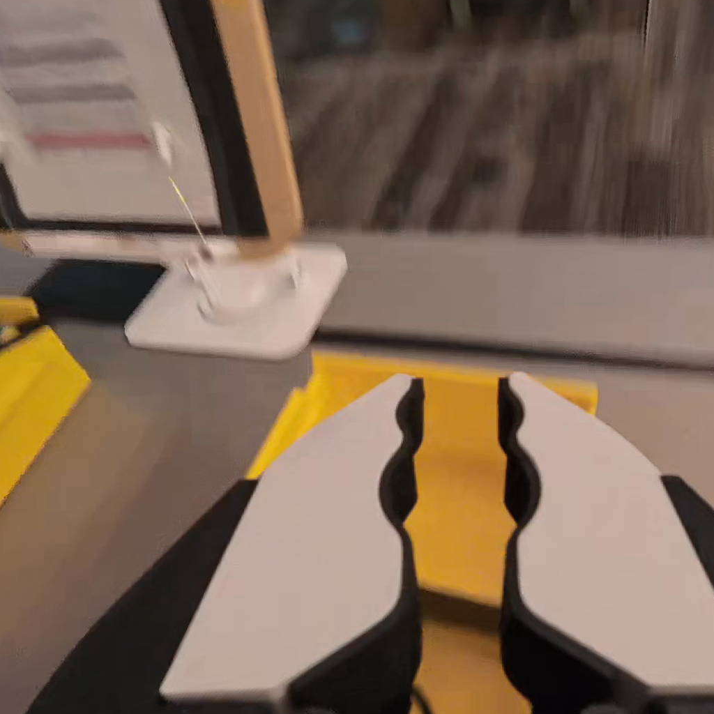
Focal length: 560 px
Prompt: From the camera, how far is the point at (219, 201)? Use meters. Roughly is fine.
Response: It's 0.49m away.

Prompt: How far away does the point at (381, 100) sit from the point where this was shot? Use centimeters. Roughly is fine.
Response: Roughly 266cm from the viewpoint.

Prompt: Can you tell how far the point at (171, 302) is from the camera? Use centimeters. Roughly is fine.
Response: Estimated at 72cm.

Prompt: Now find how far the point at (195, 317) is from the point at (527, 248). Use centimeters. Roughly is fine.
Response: About 38cm, straight-line.

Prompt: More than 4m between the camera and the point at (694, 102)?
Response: nope

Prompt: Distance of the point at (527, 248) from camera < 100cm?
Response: yep

